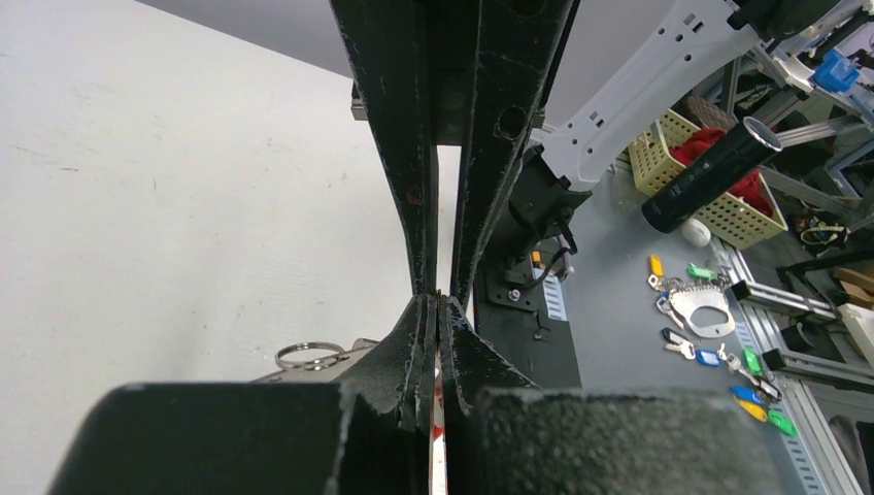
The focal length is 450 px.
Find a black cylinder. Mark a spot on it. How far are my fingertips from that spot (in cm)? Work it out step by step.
Where the fingertips would meet: pixel (437, 306), depth ≈ 14.9 cm
Black cylinder: pixel (747, 144), depth ≈ 64.7 cm
Forward = object depth − fingertip depth = 64.7 − 14.9 = 49.8 cm
Right of the fingertips ≈ 44.7 cm
Down from the fingertips ≈ -17.3 cm
Distance = √(forward² + right² + down²) = √(49.8² + 44.7² + (-17.3)²) = 69.1 cm
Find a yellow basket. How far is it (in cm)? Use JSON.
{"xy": [736, 222], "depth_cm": 82.1}
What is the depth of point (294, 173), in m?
0.52
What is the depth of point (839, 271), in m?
2.86
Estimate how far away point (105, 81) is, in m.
0.48
